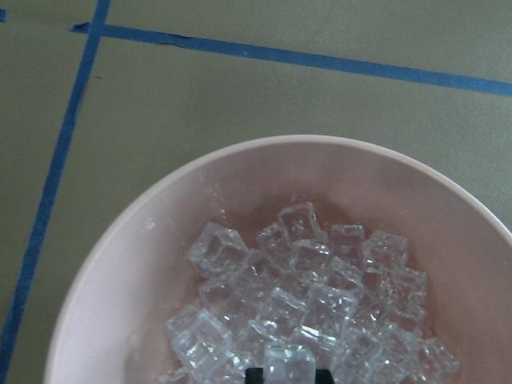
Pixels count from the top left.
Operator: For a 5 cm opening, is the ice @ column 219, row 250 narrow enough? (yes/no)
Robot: yes
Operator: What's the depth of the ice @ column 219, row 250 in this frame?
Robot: It's about 20.5 cm away.
